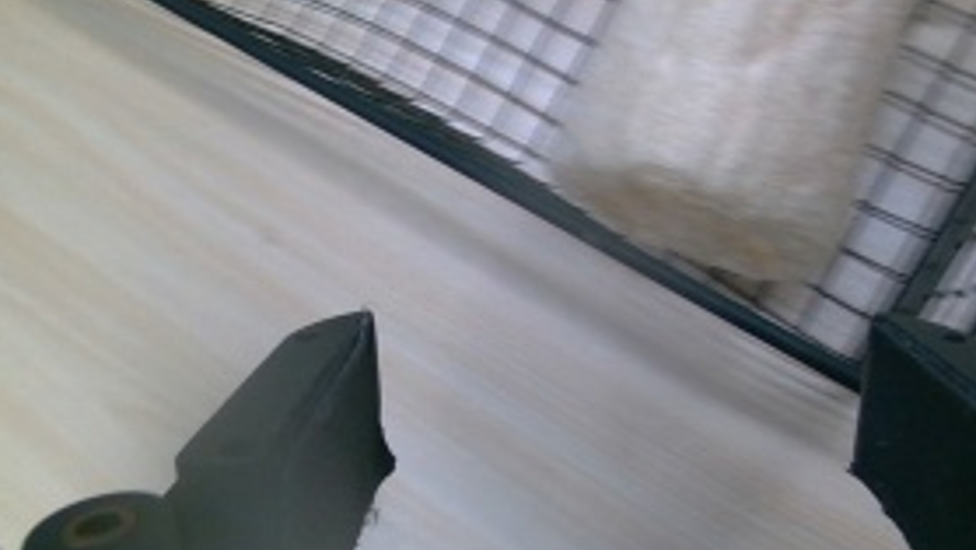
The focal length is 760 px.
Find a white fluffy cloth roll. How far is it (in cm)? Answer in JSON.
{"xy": [708, 141], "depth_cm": 14.1}
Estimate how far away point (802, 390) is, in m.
0.196
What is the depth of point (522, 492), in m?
0.216
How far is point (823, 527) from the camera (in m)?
0.192
